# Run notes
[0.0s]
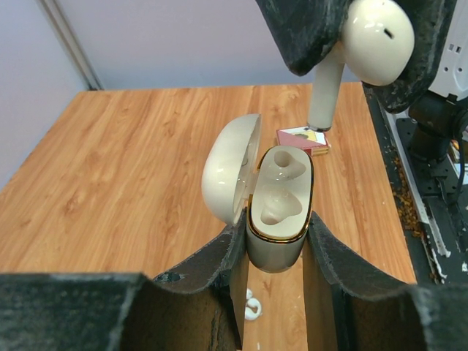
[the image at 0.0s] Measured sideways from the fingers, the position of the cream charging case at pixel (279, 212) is 0.1 centimetres to the right.
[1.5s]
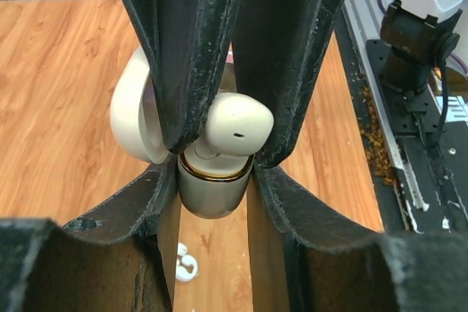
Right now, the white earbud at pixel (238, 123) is 6.1 centimetres from the gripper tips.
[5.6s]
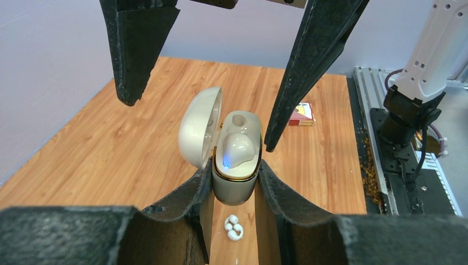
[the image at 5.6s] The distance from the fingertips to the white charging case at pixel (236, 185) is 4.4 centimetres.
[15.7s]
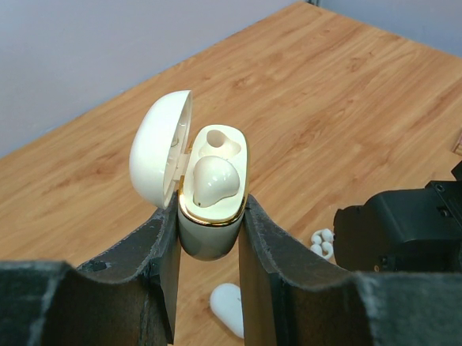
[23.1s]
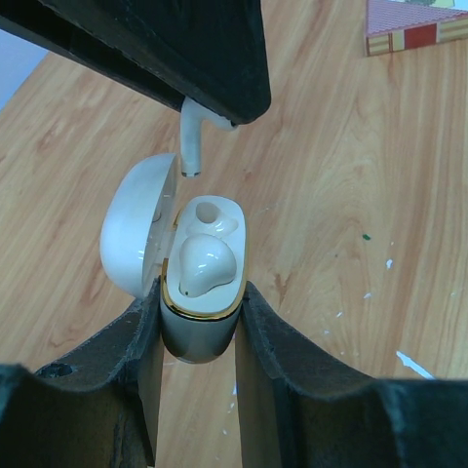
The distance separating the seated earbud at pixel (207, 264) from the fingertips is 4.5 centimetres.
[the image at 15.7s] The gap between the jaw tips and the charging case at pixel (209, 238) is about 4.3 centimetres.
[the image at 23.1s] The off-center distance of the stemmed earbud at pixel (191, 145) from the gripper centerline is 0.4 centimetres to the left.
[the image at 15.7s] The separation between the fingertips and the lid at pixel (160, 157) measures 5.4 centimetres.
